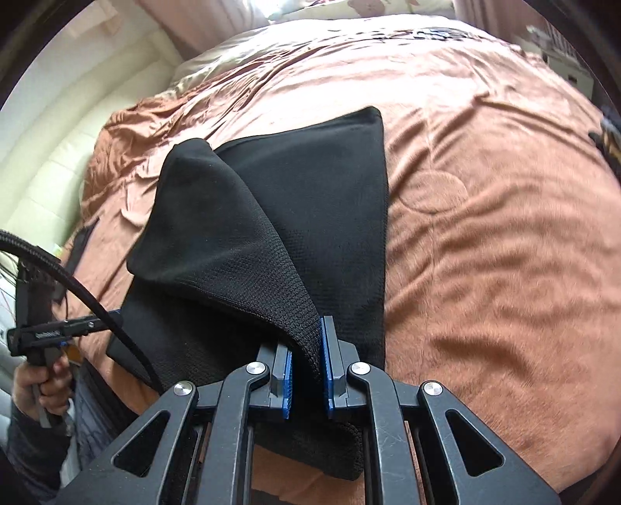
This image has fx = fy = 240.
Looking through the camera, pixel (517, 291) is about 4.2 in away.
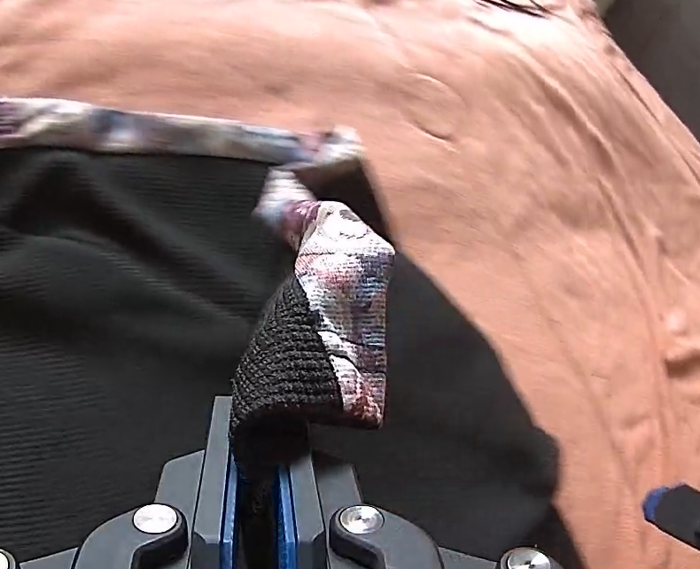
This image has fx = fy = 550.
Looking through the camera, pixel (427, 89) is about 13.9 in away.
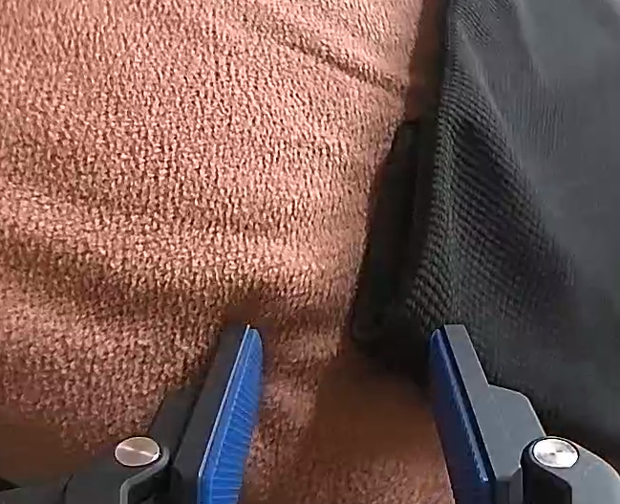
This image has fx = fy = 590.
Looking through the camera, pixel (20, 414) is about 3.8 in away.
